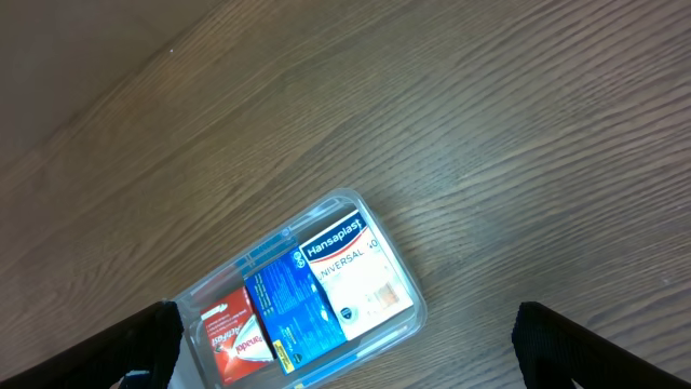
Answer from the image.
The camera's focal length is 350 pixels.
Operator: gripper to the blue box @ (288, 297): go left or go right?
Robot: left
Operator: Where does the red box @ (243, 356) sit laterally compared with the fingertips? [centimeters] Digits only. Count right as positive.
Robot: -11.1
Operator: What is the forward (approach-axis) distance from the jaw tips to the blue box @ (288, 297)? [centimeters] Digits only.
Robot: 22.1
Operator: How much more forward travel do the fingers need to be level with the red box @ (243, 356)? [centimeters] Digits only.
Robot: 20.4
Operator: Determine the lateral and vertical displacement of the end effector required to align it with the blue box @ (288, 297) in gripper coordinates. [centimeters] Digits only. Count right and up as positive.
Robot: [-5.9, -18.5]
